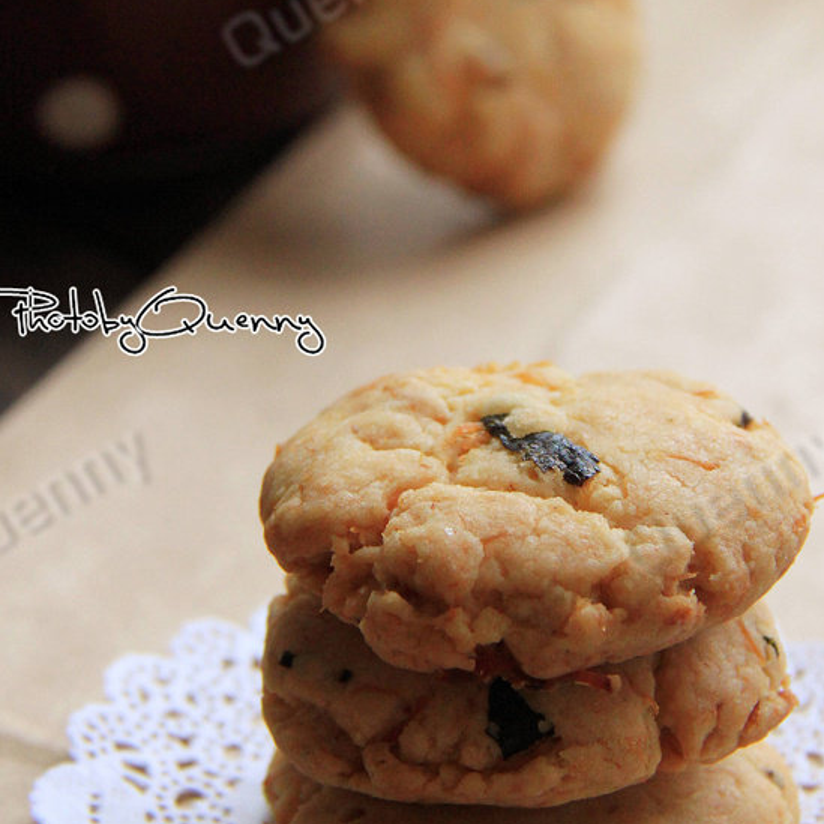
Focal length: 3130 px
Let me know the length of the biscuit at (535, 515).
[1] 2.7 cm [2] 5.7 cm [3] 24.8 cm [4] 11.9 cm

2

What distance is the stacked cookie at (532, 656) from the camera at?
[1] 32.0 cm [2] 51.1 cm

1

